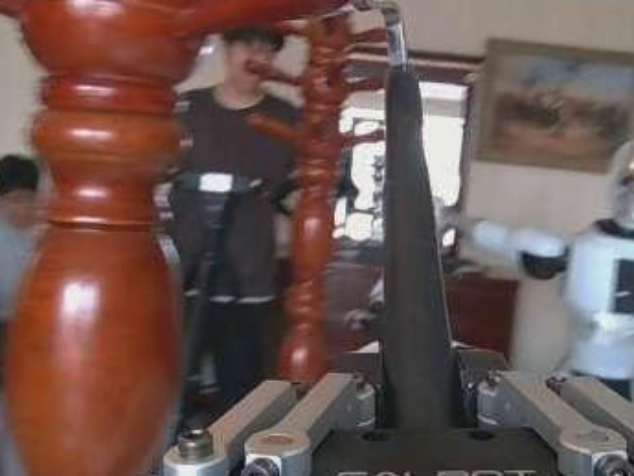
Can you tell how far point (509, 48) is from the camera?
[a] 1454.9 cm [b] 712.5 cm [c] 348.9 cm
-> [c]
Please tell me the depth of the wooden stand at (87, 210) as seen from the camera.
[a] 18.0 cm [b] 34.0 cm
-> [b]
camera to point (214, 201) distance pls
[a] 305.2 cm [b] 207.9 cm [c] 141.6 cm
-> [b]
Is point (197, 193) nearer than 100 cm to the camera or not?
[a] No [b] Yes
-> [a]
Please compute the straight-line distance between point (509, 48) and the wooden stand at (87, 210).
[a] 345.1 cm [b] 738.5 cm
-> [a]
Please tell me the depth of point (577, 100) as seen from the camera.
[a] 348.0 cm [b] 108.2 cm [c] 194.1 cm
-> [a]
